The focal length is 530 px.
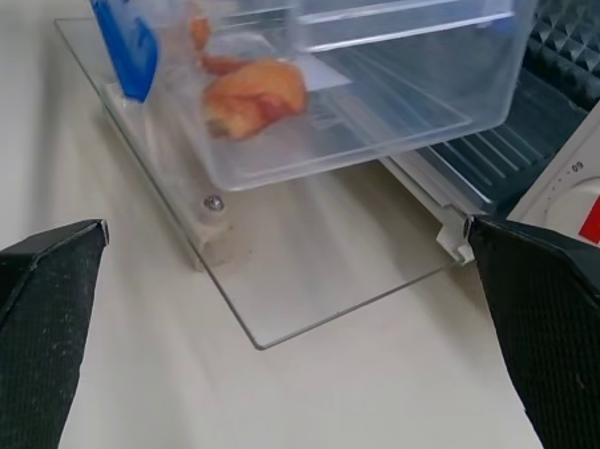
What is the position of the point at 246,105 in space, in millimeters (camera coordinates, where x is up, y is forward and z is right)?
(46, 199, -20)

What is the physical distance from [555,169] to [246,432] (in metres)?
0.17

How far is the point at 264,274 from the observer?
24.8cm

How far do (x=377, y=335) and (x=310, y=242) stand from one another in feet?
0.19

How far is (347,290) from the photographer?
0.837 ft

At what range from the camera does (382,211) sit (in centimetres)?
30.3

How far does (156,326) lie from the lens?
0.21 metres

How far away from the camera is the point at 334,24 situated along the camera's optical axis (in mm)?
184

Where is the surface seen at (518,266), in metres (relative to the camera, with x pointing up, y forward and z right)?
(-0.007, 0.087, 0.035)

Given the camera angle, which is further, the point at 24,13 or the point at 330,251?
the point at 24,13

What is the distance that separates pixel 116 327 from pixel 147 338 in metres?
0.01

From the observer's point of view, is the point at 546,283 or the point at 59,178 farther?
the point at 59,178

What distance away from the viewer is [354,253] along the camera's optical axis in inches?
10.80

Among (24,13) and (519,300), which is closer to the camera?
(519,300)

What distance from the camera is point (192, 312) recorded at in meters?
0.22

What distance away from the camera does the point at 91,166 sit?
268mm

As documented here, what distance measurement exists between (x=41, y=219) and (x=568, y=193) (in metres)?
0.23

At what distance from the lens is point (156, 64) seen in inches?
8.34

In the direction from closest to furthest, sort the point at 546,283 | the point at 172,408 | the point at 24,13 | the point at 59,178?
the point at 546,283
the point at 172,408
the point at 59,178
the point at 24,13

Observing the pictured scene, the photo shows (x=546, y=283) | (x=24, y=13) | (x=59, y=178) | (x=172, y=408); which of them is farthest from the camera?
(x=24, y=13)

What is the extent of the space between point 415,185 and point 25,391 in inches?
10.36

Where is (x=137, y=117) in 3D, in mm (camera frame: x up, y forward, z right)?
(62, 294, -93)

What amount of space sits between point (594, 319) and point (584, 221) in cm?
17.6
